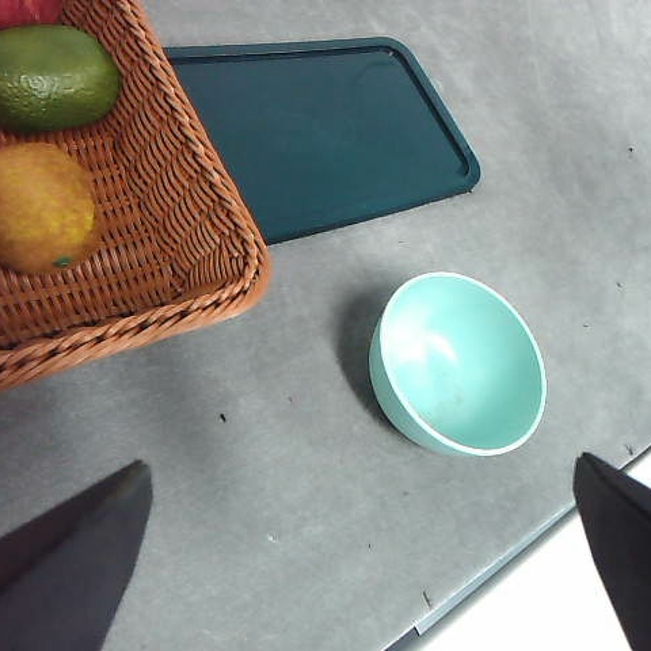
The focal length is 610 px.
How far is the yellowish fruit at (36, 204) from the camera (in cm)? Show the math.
Real span ≈ 6.5 cm
Opposite edges: (25, 143), (48, 271)
Span in the image = √((48 − 25)² + (271 − 143)²) = 130 px
Distance = focal length × real span ÷ span in the image = 610 × 6.5 ÷ 130 = 30.5 cm
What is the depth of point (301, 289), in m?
0.41
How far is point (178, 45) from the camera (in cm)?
45.3
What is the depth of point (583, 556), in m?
0.43
